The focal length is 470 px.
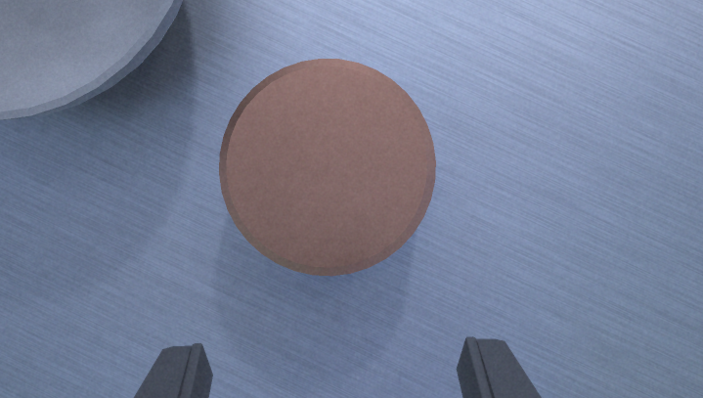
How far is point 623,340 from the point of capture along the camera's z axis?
0.21 m

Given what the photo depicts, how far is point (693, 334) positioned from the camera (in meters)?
0.21

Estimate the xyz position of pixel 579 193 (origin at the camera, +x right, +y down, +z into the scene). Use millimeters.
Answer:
(102, -3, 213)

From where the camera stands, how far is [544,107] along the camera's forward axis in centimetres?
21.3

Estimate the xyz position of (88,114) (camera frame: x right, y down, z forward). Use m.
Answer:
(-0.122, -0.039, 0.215)

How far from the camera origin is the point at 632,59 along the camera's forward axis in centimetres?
21.2

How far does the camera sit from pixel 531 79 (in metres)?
0.21

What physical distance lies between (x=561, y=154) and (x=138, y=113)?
7.63 inches

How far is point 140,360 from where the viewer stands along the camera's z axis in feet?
0.71

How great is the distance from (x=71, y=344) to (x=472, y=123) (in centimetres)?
21.2

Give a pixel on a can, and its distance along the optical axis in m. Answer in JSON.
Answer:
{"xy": [327, 166], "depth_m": 0.179}

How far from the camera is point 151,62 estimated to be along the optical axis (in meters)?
0.21

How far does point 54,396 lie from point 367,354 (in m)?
0.15

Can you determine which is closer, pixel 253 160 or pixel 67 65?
pixel 253 160

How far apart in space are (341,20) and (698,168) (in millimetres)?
172

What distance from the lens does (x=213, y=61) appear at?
0.702ft

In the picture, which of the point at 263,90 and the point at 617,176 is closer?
the point at 263,90
